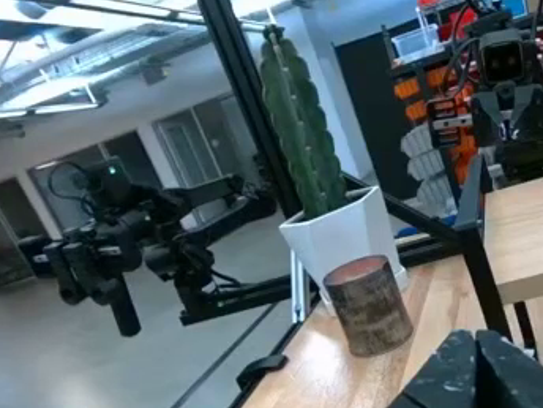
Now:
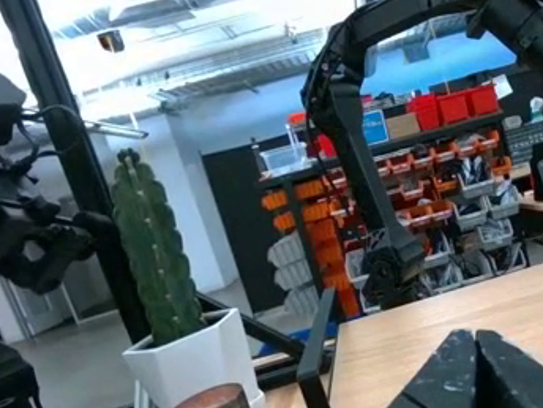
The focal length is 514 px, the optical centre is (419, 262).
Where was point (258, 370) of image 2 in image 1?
[399, 248]
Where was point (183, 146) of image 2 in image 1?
[317, 39]
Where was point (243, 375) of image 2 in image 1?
[388, 248]
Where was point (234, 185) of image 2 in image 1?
[366, 75]
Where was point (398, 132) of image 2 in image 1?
[538, 3]
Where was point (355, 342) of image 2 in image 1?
[502, 209]
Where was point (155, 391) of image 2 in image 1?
[308, 261]
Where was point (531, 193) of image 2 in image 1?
out of view
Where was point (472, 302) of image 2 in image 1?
out of view
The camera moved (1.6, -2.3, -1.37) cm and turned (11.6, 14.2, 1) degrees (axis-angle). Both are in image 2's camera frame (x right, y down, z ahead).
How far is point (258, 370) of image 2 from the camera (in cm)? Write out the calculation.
Same point in image 1: (399, 248)
Lens distortion: small
Corrected for the turn = (399, 248) rotated by (-11.6, -14.2, -1) degrees = (266, 357)
Parallax in y = 357 − 370 = -13 px
Pixels from centre = 357 − 262 = 95 px
Depth = (focal length × move down − pixels from centre × move ahead) ÷ parallax = (514 × (-2.3) − 95 × (-1.37)) ÷ (-13) = (-1182.2 − (-130.15)) ÷ (-13) = -1052.05 ÷ (-13) = 80.9 cm
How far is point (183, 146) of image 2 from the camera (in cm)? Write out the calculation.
Same point in image 1: (317, 39)
Lens distortion: small
Corrected for the turn = (317, 39) rotated by (-11.6, -14.2, -1) degrees = (183, 145)
Parallax in y = 145 − 146 = -1 px, too small to triangulate
Estimated depth ≈ 490.2 cm
